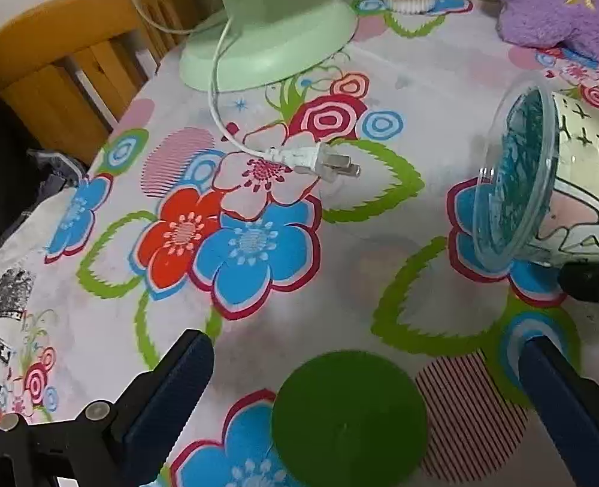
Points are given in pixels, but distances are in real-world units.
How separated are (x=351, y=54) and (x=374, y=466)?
285 mm

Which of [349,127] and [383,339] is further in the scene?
[349,127]

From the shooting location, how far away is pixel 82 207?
26.2 cm

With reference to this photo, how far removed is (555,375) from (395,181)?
0.142 m

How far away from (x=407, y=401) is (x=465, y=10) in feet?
1.163

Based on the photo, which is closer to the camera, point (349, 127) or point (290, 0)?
point (349, 127)

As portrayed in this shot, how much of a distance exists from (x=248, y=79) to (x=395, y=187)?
16.0 centimetres

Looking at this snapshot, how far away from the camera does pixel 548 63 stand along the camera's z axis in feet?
0.725

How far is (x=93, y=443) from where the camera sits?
0.063 m

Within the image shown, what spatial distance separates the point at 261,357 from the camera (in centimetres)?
16.9

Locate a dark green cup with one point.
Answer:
(350,423)

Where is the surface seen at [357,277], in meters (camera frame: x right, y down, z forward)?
(0.028, 0.017, 0.176)

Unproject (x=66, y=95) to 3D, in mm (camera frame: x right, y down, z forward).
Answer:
(-442, -258, 540)

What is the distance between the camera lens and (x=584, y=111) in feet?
0.281

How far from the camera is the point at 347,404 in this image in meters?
0.106

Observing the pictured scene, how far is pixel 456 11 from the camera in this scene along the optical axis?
0.932 ft

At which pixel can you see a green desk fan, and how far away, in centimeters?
[253,8], 27.5 centimeters

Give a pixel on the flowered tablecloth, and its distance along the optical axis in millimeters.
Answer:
(241, 241), 204 millimeters

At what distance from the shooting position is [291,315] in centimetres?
17.6

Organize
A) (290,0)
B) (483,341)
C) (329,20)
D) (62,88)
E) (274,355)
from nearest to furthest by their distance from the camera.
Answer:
(483,341), (274,355), (329,20), (290,0), (62,88)
